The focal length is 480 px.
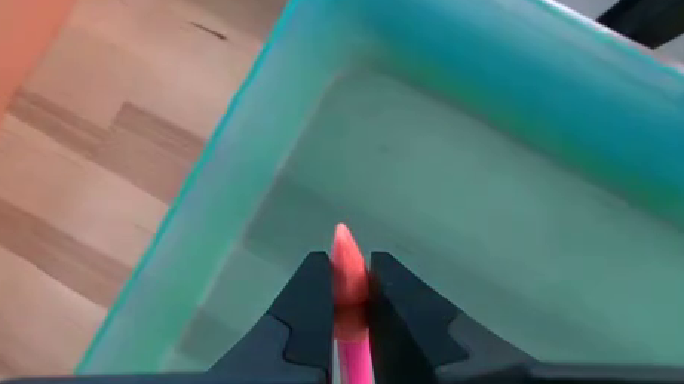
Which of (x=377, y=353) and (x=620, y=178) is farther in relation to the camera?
(x=620, y=178)

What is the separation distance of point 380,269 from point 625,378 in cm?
6.3

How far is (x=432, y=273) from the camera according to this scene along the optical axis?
0.177 metres

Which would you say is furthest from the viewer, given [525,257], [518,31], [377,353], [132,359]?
[525,257]

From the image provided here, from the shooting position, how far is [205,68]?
0.600 feet

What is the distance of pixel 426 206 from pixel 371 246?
0.082 feet

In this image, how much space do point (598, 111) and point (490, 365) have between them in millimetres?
116

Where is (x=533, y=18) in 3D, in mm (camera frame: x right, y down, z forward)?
(48, -44, 125)

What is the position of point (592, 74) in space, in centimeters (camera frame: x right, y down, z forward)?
(6.7, -3.1, 13.3)

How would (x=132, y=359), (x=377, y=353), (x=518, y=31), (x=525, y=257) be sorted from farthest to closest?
(x=525, y=257) → (x=132, y=359) → (x=518, y=31) → (x=377, y=353)

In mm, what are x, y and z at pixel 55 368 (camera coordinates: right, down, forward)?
(-104, 64, 167)

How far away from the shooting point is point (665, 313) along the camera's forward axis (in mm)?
181

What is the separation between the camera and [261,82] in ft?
0.393

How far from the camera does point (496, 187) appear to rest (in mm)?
182

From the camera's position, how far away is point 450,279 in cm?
17.8

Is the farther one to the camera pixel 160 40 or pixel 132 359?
pixel 160 40

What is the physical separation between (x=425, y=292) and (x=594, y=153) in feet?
0.407

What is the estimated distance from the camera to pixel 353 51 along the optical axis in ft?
0.584

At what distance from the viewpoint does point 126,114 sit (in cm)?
17.9

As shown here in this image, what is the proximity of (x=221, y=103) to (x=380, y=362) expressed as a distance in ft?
0.405

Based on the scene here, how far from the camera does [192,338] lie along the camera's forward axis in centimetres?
17.1

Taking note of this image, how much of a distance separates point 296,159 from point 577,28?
0.323 ft

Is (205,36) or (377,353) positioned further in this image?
(205,36)
